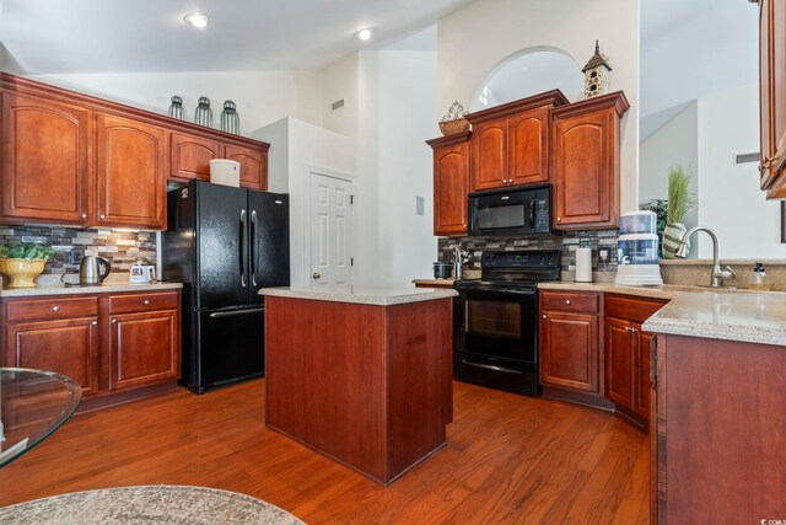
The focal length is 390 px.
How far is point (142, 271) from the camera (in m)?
3.311
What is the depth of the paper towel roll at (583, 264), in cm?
321.1
